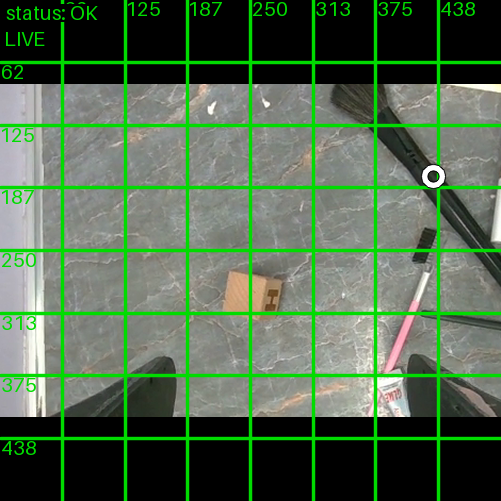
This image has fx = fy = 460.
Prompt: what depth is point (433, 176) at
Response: 11.5 in

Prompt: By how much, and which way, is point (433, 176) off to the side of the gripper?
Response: right 3.6 in

